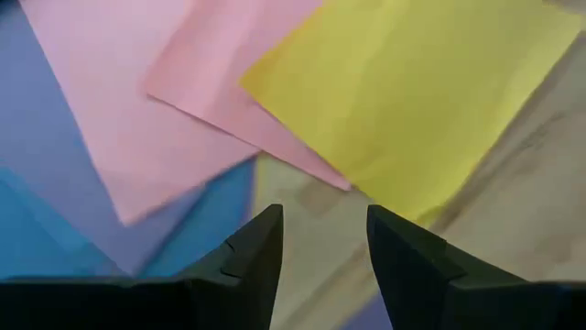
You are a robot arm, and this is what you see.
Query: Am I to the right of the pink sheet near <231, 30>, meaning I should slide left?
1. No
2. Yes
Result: 2.
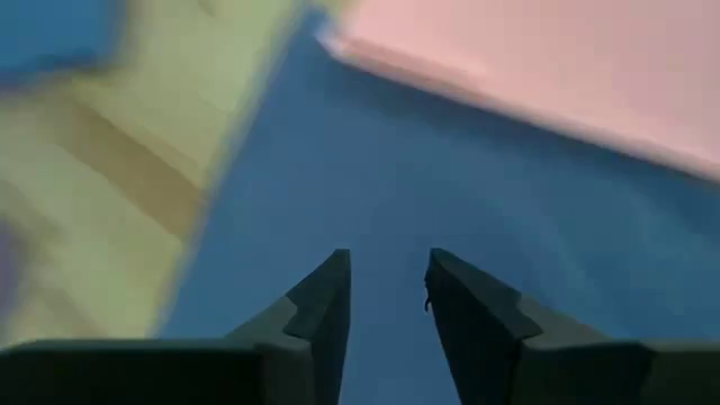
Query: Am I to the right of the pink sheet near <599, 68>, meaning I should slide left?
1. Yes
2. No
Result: 2.
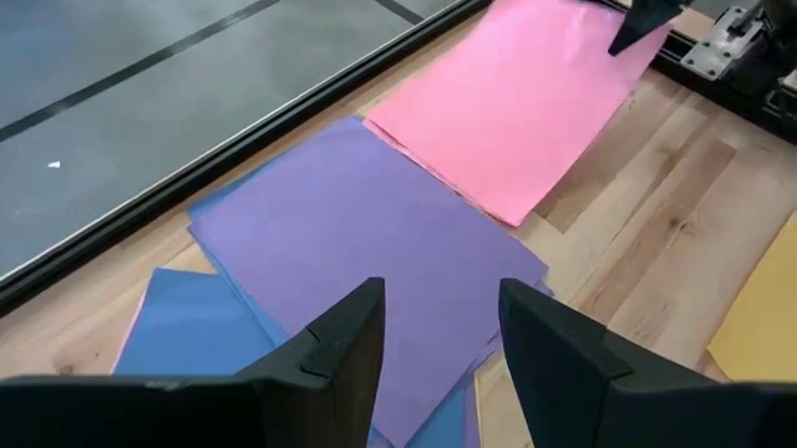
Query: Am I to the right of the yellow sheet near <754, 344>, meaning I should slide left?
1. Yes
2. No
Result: 2.
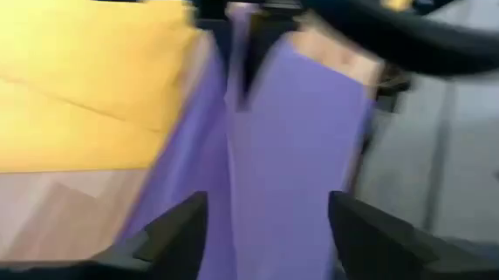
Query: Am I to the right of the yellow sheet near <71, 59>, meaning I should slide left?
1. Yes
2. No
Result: 1.
